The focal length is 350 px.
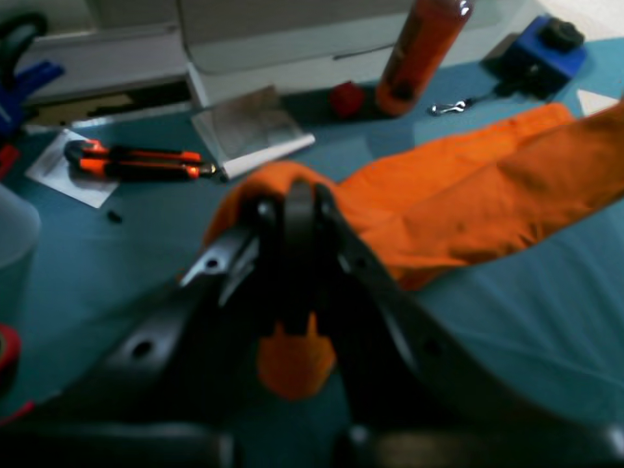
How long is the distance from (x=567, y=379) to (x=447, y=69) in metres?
0.435

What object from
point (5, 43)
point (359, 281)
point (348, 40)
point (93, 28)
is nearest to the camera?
point (359, 281)

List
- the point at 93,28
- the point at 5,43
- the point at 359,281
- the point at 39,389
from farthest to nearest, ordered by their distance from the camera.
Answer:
the point at 93,28 → the point at 5,43 → the point at 39,389 → the point at 359,281

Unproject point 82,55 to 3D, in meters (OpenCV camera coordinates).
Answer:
(-0.279, -0.218, 0.417)

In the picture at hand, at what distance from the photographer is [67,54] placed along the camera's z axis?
412mm

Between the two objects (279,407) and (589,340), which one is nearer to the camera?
(279,407)

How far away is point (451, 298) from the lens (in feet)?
1.258

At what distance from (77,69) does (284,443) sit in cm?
47.9

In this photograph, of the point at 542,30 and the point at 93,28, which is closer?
the point at 93,28

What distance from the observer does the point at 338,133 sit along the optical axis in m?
0.461

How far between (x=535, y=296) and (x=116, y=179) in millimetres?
485

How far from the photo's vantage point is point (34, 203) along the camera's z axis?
1.187ft

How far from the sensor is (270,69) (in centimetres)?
49.2

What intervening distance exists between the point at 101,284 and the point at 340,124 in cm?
33.8

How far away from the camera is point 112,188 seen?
381 mm

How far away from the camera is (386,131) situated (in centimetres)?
47.4

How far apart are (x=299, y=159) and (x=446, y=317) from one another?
0.245m

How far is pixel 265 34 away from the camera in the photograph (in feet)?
1.635

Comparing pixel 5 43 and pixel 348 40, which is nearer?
pixel 5 43

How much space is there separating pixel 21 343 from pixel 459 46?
68.4 cm

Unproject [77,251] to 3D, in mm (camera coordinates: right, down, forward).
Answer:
(-239, 18, 348)

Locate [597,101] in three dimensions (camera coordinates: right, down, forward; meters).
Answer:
(0.435, -0.203, 0.557)

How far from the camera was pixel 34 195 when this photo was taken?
36.6 cm
